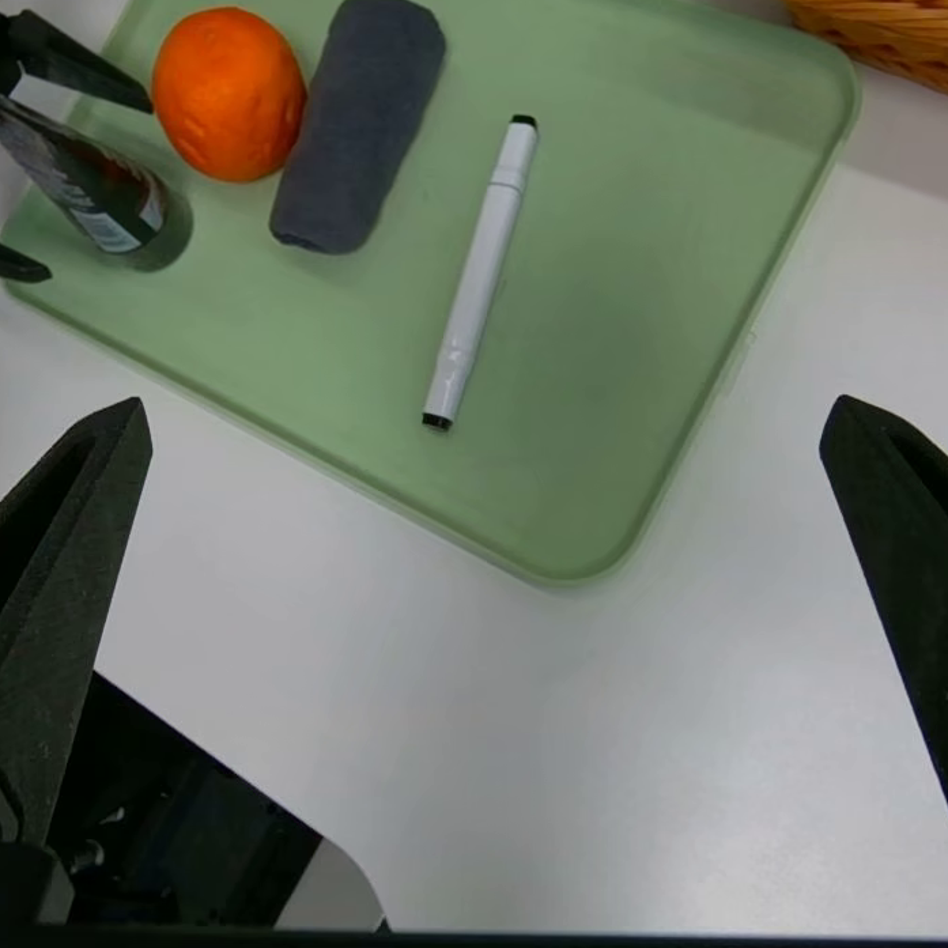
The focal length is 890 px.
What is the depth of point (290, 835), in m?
0.502
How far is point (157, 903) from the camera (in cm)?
52.9
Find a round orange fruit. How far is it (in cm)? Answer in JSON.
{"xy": [227, 75], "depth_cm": 39.2}
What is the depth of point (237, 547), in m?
0.426
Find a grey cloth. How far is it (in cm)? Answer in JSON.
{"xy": [384, 52], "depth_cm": 39.9}
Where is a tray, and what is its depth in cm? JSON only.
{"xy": [692, 102], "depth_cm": 40.2}
